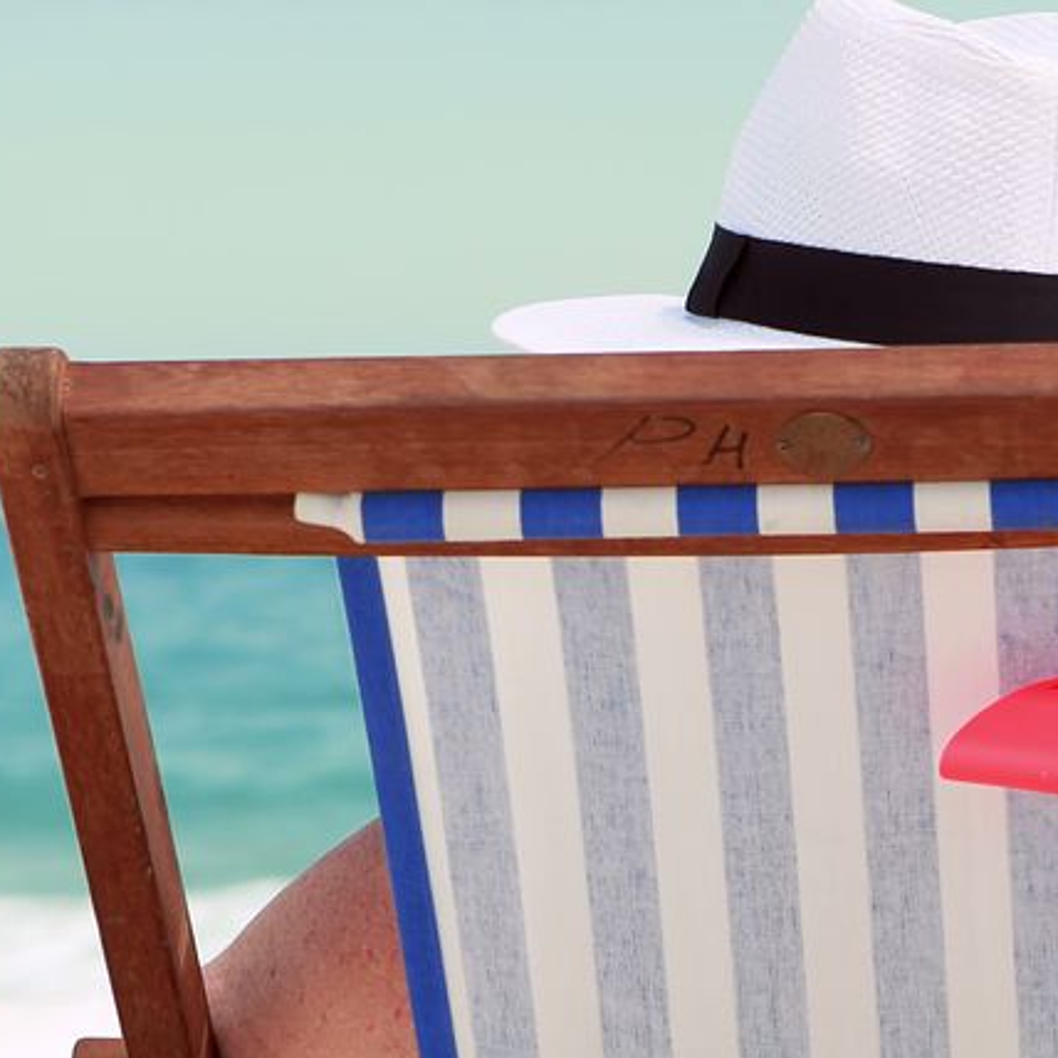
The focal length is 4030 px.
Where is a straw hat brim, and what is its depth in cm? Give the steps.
Location: (639, 330)
Endpoints: (493, 325), (863, 344)
Size in pixels = √((863 - 493)² + (344 - 325)²) = 370 px
Physical size ≈ 13.5 cm
Distance from the camera = focal length · physical size / size in pixels = 4030 · 13.5 / 370 = 147.0 cm
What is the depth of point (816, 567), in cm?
118.6
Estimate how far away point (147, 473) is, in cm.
115.9
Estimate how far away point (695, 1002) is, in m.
1.252
